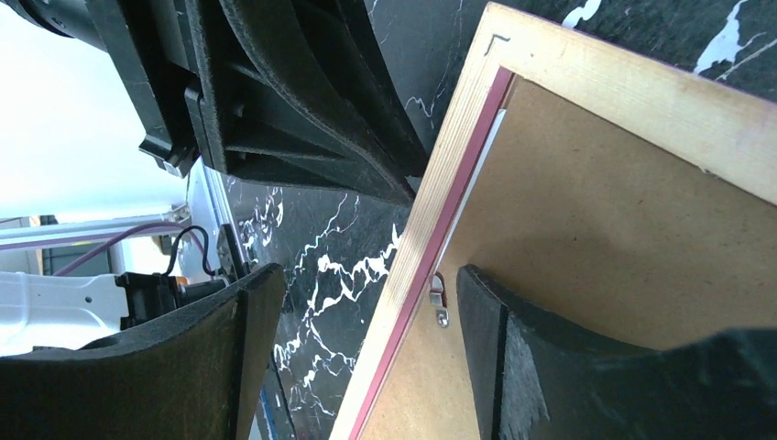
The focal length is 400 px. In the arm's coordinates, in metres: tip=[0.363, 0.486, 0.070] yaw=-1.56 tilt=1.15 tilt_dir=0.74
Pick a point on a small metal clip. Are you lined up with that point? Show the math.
Small metal clip: pixel (441, 303)
Spot straight below the gripper: (421, 262)
Gap right in the image ≈ 0.004 m
Gap up in the image ≈ -0.018 m
Image right, in the arm's axes = (cos(yaw), sin(yaw)) = (cos(-1.56), sin(-1.56)) = (0.011, -1.000)
Image up, in the arm's axes = (-sin(yaw), cos(yaw)) = (1.000, 0.011)
Move = gap right · image right + gap up · image up = 0.004 · (0.011, -1.000) + (-0.018) · (1.000, 0.011) = (-0.018, -0.004) m
Target = tip + move = (0.363, 0.486) + (-0.018, -0.004) = (0.345, 0.482) m
Length of the move = √((-0.018)² + (-0.004)²) = 0.018 m
Lined up (within 0.02 m)? 0.018 < 0.02, so yes
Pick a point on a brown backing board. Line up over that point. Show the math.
Brown backing board: pixel (623, 211)
Spot straight below the gripper: (421, 262)
Gap right in the image ≈ 0.076 m
Gap up in the image ≈ 0.027 m
Image right, in the arm's axes = (cos(yaw), sin(yaw)) = (cos(-1.56), sin(-1.56)) = (0.011, -1.000)
Image up, in the arm's axes = (-sin(yaw), cos(yaw)) = (1.000, 0.011)
Move = gap right · image right + gap up · image up = 0.076 · (0.011, -1.000) + 0.027 · (1.000, 0.011) = (0.028, -0.076) m
Target = tip + move = (0.363, 0.486) + (0.028, -0.076) = (0.391, 0.410) m
Length of the move = √(0.028² + (-0.076)²) = 0.081 m
Already lined up (within 0.02 m)? 0.081 ≥ 0.02, so no
